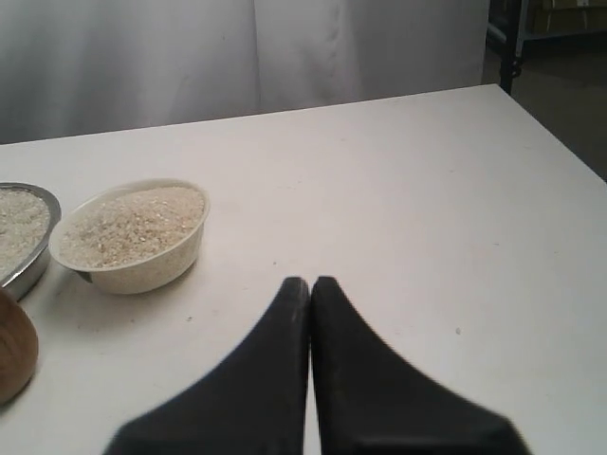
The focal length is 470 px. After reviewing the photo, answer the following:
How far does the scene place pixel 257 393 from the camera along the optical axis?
6.9 centimetres

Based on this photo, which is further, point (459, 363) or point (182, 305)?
point (182, 305)

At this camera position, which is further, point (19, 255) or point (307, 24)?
point (307, 24)

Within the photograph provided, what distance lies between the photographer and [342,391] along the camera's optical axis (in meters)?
0.068

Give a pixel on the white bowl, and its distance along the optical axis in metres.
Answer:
[143,266], 0.333 metres

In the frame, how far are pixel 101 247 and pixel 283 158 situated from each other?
24.9 cm

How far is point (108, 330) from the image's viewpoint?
35.6 cm

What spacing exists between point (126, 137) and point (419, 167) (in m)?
0.401

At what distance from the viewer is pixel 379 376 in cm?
7.3

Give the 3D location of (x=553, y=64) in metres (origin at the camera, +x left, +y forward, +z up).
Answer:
(-1.196, 2.258, 0.687)

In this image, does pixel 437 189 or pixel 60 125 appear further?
pixel 60 125

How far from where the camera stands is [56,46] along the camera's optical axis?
2.730ft

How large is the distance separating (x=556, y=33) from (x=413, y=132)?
7.323ft

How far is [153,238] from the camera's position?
0.366 metres

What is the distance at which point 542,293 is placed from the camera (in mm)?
341

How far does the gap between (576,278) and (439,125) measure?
280 mm

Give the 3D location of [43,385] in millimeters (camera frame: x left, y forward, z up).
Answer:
(178, 322, -121)

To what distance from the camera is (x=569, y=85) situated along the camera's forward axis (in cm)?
203.0
